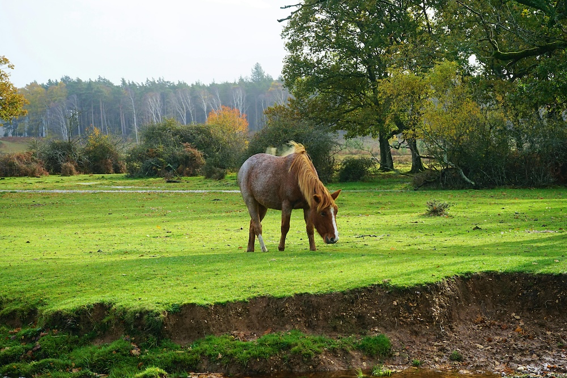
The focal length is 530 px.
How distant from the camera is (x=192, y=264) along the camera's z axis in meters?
11.4

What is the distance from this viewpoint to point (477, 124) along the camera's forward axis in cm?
3197

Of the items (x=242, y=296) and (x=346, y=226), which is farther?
(x=346, y=226)

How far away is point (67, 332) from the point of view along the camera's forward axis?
28.2ft

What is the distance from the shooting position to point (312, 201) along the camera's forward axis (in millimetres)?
11734

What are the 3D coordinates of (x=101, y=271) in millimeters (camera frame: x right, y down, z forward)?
(-3742, 1693, 10984)

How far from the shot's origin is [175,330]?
8.41 meters

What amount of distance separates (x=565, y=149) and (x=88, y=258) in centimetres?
2794

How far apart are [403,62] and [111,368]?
34.6 m

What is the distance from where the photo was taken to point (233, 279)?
9.84m

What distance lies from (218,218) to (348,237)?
7.77m

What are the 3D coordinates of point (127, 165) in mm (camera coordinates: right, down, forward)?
(-16212, -2481, 55562)

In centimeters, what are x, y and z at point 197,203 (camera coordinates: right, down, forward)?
(-459, 75, 2830)

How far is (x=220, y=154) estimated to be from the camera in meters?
50.6

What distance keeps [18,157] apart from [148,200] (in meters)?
34.2

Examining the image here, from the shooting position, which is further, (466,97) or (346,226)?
(466,97)

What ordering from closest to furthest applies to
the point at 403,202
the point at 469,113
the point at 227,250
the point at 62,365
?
1. the point at 62,365
2. the point at 227,250
3. the point at 403,202
4. the point at 469,113

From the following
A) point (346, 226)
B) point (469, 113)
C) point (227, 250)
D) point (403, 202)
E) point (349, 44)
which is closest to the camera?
point (227, 250)

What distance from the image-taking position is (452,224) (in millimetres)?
17922

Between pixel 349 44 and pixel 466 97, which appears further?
pixel 349 44

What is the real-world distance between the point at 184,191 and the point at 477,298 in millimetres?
28744

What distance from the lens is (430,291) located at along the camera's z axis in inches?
362

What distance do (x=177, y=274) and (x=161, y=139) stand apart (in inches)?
1922
